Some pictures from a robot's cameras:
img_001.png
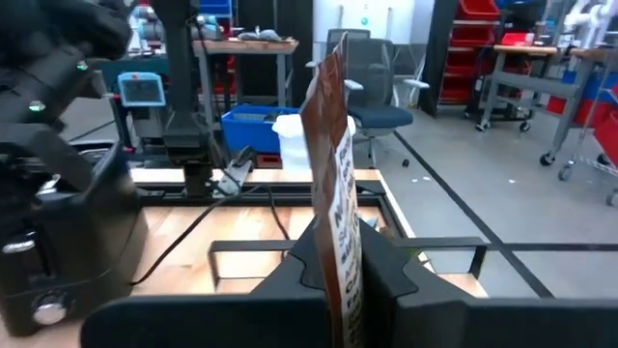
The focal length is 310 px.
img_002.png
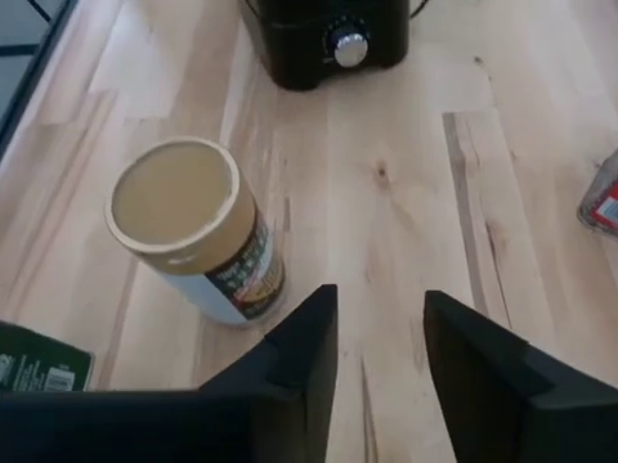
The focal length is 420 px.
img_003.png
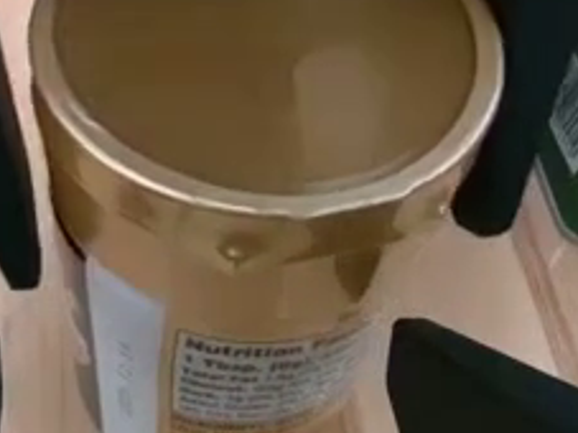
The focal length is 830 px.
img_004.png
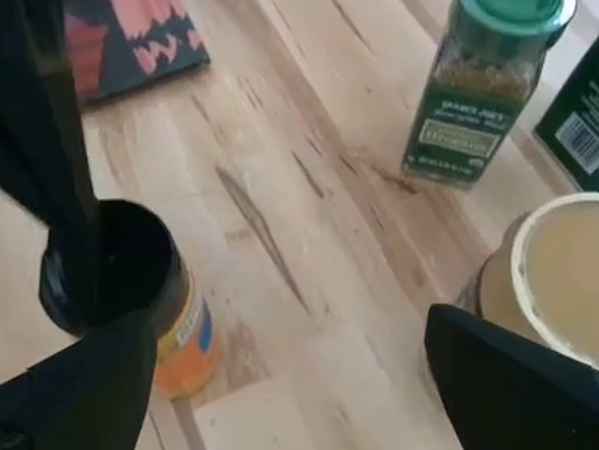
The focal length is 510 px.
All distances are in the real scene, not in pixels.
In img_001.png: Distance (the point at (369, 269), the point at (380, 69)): 10.2 ft
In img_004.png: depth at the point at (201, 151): 1.0 ft
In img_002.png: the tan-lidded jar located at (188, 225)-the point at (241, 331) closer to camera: the tan-lidded jar located at (188, 225)
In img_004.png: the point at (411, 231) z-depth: 0.9 ft
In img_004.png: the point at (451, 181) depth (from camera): 0.9 ft
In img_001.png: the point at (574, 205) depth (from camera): 7.2 ft
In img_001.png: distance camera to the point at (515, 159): 9.8 ft
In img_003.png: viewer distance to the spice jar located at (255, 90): 0.4 ft
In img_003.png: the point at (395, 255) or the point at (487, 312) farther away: the point at (487, 312)
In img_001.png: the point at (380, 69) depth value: 9.7 ft
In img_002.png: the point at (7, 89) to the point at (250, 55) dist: 0.8 ft
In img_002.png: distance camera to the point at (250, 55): 1.3 ft
